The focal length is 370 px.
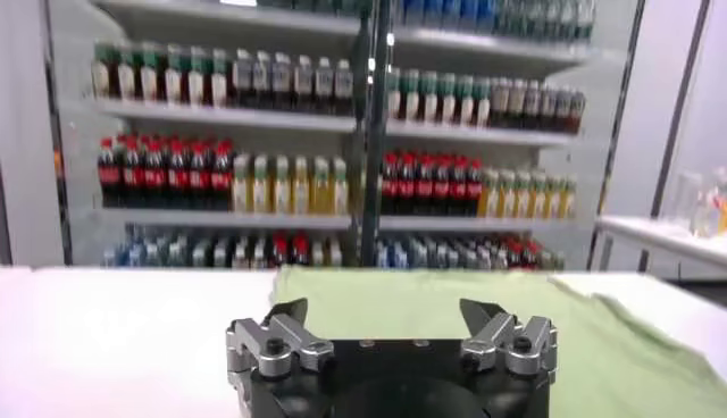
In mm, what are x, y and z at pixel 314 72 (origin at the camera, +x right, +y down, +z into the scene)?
(-157, -417, 1104)

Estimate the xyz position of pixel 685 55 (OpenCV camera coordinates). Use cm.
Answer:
(187.1, -92.5, 217.0)

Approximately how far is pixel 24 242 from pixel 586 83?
8.872 feet

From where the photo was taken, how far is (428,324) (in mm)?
453

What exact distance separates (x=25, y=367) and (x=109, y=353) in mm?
64

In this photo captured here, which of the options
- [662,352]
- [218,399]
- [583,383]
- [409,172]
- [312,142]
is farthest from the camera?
[312,142]

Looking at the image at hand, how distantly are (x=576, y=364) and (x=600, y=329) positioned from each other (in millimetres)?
98

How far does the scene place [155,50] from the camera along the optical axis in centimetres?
97.1

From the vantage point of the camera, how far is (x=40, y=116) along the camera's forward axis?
169.2cm

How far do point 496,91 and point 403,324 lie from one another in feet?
3.24

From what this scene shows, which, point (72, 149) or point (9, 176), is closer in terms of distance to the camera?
point (72, 149)

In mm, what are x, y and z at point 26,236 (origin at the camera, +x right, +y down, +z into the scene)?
(-1679, 118, 1821)

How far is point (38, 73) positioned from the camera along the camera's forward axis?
5.398ft

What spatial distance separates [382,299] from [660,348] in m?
0.34

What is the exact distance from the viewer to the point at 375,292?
1.684 ft

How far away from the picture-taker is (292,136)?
1.32 m

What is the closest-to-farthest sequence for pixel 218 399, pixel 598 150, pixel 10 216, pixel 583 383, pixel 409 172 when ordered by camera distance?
pixel 218 399 < pixel 583 383 < pixel 409 172 < pixel 598 150 < pixel 10 216

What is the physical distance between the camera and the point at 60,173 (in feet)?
3.69

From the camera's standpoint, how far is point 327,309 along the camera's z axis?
0.46 m

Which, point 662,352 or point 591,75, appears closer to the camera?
point 662,352

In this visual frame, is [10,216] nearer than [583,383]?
No

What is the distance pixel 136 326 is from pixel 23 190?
1961 mm

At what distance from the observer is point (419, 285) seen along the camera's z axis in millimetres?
541
